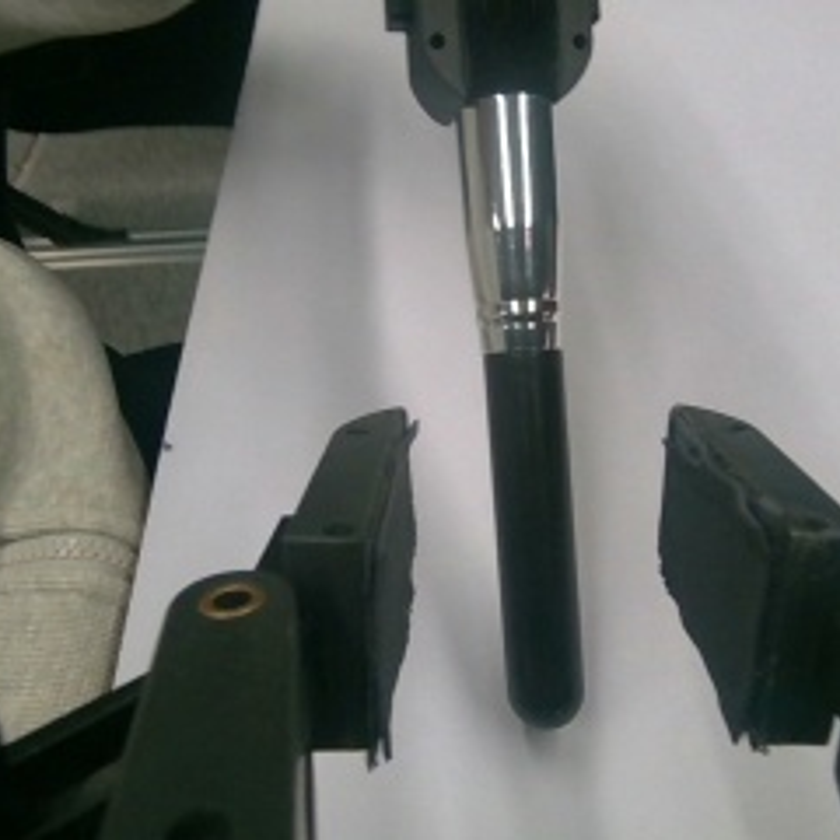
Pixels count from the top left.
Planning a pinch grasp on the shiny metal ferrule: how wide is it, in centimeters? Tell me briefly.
About 1.8 centimeters across.
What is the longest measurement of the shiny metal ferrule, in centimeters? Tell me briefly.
4.9 centimeters or so.
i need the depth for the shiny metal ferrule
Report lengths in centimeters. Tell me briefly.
It's 14.9 centimeters away.
